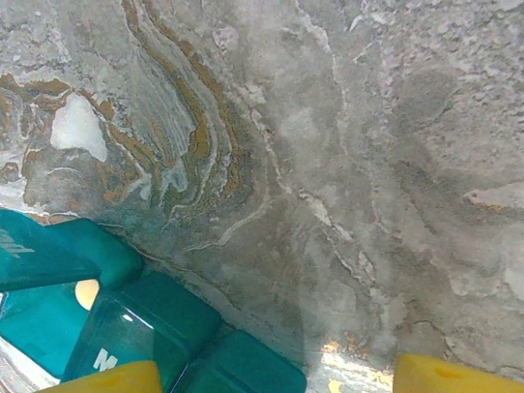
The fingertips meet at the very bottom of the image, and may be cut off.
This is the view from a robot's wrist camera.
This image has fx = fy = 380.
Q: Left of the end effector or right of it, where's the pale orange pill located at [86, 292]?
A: left
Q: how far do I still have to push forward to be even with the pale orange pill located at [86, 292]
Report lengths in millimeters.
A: 22 millimeters
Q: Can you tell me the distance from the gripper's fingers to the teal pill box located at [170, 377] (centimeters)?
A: 2.6 centimeters
